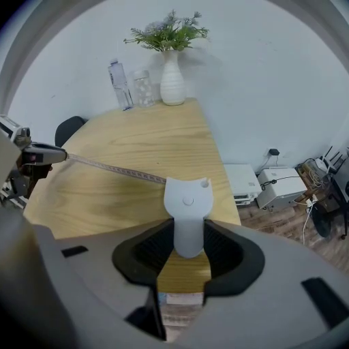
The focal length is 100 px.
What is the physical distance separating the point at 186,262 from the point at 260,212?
1008 millimetres

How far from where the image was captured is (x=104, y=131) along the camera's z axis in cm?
30.6

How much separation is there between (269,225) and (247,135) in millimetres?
805

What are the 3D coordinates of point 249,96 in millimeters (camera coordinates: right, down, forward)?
(372, -402, 360)

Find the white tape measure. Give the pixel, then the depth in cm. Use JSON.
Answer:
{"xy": [189, 205], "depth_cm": 10.9}

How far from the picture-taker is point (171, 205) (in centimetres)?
11.2

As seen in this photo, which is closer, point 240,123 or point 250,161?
point 240,123

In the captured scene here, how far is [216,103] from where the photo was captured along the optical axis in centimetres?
42.3

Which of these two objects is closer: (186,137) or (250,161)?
(186,137)

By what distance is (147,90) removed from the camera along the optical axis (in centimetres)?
33.6

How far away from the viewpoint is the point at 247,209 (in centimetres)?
75.5

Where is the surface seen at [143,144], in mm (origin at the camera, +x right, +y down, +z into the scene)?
(-68, -64, 218)

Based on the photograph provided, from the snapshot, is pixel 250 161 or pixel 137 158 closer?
pixel 137 158

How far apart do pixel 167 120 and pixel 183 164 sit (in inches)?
7.07

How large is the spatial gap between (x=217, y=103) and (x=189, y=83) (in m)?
0.174

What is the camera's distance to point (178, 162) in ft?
0.560

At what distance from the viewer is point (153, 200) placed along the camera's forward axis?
0.137m

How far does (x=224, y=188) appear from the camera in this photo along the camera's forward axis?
5.04 inches
